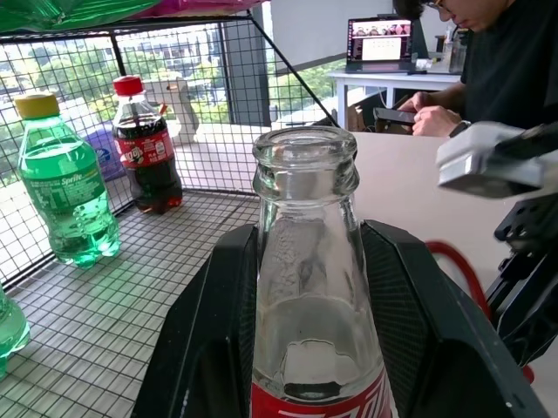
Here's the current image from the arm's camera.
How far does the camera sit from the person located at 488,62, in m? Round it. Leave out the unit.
0.83
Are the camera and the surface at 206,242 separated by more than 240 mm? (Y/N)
Y
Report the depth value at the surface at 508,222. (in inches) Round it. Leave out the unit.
7
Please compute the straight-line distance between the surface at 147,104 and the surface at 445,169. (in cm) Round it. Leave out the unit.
32
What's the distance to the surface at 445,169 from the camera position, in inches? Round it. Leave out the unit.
7
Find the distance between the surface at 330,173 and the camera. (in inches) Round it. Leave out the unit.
4
